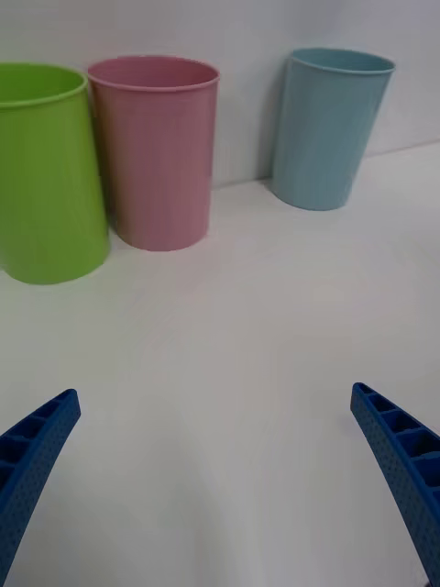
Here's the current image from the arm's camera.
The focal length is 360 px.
1. The light blue bin @ [331, 128]: less than 300 mm from camera? Reply YES or NO.
NO
2. Estimate the true distance between the pink bin @ [155, 152] and the lime green bin @ [45, 174]. Answer in mm.
129 mm
3. Is the pink bin @ [155, 152] at a shallower depth than the spot at [101, 541]? Reply YES or NO.
NO
